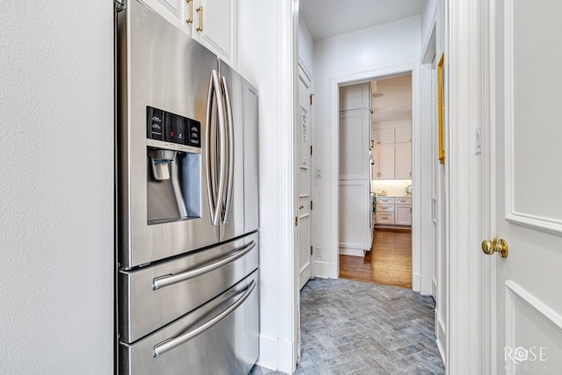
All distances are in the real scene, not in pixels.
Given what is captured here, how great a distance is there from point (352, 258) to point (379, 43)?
114 inches

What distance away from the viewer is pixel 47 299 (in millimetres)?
615

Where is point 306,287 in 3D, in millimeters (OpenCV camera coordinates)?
(293, 1131, 2705)

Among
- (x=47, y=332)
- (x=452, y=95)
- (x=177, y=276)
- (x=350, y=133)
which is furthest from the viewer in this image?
(x=350, y=133)

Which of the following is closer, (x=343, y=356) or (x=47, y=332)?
(x=47, y=332)

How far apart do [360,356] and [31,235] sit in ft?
5.97

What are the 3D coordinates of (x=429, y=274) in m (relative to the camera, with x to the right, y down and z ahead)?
(1.53, 0.89, 2.46)

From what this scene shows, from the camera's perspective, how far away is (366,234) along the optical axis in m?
3.75

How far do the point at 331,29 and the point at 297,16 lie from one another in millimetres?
1545

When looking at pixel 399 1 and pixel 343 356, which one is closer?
pixel 343 356

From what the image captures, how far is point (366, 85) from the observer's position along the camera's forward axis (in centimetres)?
360

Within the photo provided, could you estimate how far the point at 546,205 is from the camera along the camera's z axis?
2.14 ft

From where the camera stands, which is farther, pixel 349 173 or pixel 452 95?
pixel 349 173

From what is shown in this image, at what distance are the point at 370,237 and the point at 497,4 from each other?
3.35 metres

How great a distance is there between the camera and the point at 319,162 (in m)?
2.99

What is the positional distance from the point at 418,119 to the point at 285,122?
1.80 m

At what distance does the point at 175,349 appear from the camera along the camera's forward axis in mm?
906

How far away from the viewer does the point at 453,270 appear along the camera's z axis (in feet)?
3.67

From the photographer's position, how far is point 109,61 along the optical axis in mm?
765

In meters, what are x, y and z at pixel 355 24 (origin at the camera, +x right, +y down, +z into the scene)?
(0.85, -1.87, 2.74)

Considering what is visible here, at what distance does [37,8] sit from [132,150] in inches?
15.7

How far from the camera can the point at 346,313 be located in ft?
7.00

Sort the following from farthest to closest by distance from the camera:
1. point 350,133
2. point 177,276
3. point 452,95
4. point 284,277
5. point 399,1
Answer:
point 350,133 > point 399,1 > point 284,277 > point 452,95 > point 177,276
